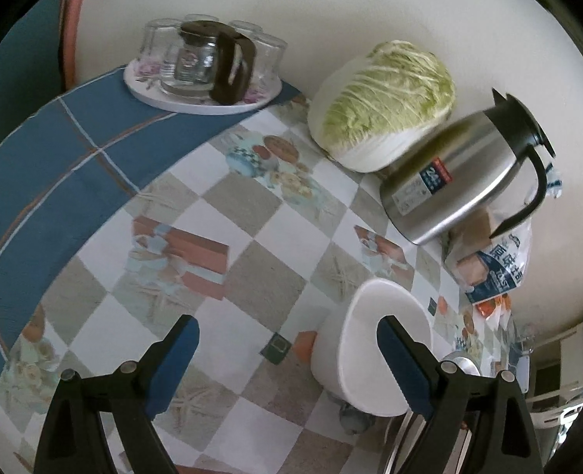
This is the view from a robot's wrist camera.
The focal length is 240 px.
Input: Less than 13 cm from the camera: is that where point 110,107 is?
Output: no
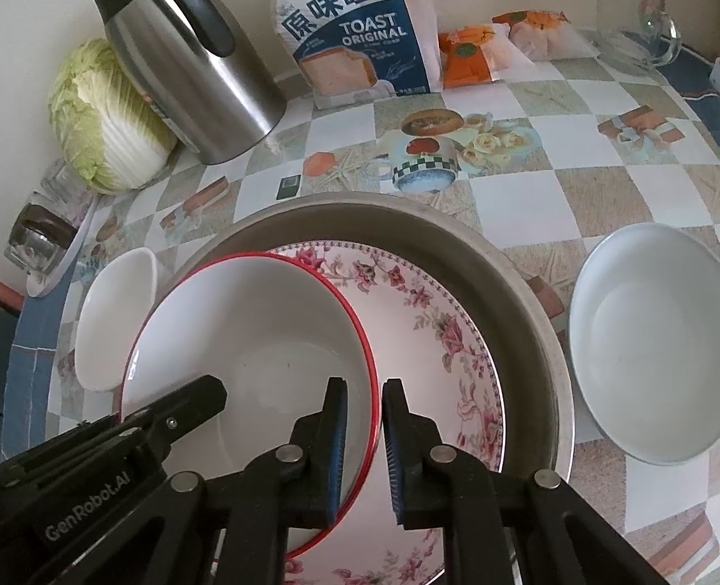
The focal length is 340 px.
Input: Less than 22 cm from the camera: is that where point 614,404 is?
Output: yes
